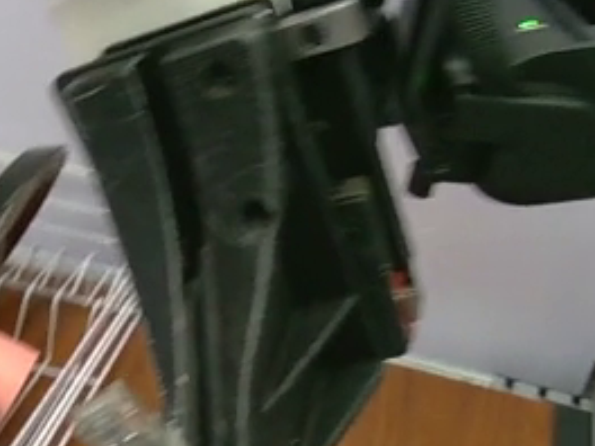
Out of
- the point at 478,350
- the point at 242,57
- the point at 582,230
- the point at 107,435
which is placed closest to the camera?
the point at 107,435

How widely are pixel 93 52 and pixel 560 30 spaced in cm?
15.3

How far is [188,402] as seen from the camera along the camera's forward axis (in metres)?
0.196

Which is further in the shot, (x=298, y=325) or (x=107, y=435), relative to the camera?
(x=298, y=325)

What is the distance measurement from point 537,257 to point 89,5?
63.3 centimetres

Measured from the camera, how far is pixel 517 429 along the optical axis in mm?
757

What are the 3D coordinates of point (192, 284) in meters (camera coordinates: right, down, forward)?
(-0.025, 0.015, 0.208)

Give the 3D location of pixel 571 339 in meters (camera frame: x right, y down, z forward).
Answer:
(0.246, 0.107, 0.827)

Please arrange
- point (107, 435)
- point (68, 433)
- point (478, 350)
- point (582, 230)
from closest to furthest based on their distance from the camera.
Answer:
point (107, 435)
point (68, 433)
point (582, 230)
point (478, 350)

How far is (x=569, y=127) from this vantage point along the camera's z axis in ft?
0.971

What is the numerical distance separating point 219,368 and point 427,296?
66.4cm

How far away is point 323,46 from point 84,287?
0.673 metres

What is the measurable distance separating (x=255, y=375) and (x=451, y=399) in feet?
2.000

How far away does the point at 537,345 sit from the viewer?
83.9 cm

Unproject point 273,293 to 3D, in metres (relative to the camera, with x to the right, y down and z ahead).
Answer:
(-0.006, 0.017, 0.209)

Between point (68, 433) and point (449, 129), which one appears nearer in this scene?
point (449, 129)

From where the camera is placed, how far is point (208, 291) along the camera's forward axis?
0.204m

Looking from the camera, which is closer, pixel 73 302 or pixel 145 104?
pixel 145 104

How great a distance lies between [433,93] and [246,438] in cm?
15.1

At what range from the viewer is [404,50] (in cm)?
30.7

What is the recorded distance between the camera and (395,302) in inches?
9.35

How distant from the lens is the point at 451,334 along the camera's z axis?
2.807ft

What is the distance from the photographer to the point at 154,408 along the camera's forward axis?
0.718 m
